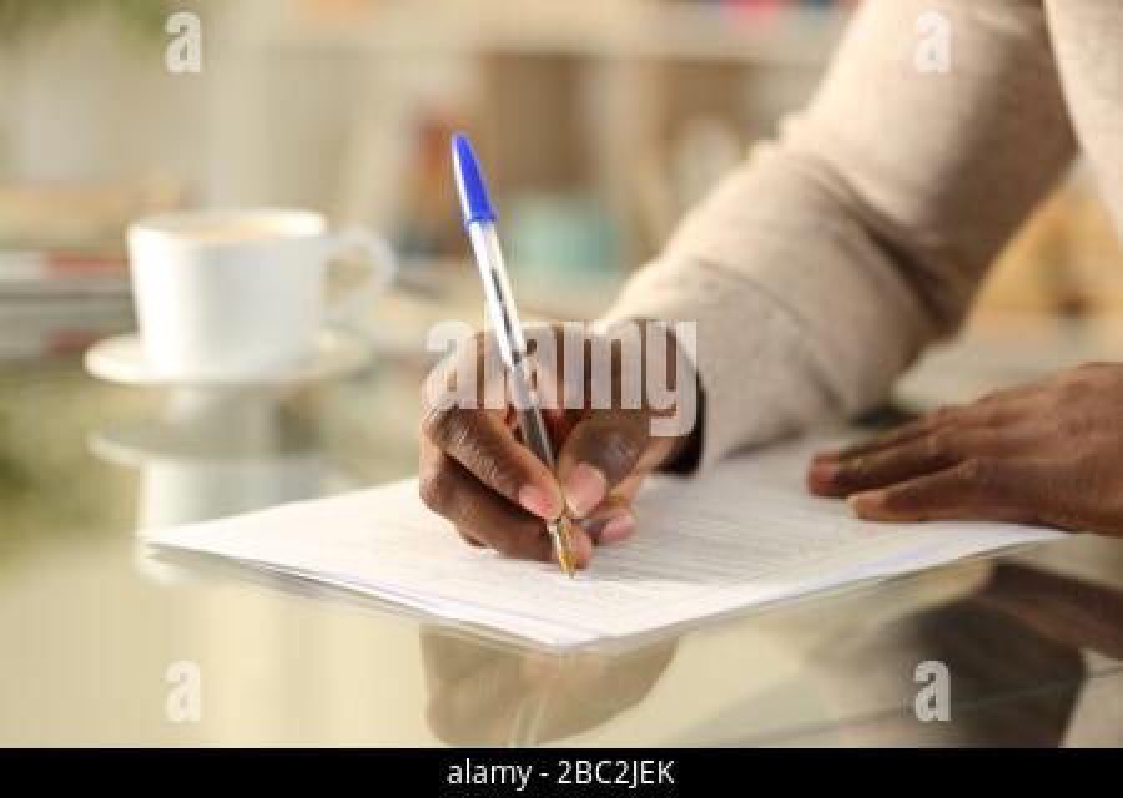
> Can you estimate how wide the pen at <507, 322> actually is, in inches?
0.3
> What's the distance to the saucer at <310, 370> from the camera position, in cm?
127.9
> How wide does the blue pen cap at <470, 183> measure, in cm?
0.9
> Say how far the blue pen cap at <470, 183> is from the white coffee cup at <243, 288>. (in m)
0.281
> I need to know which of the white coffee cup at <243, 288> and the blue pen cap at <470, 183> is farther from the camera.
white coffee cup
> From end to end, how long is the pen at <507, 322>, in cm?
15.8
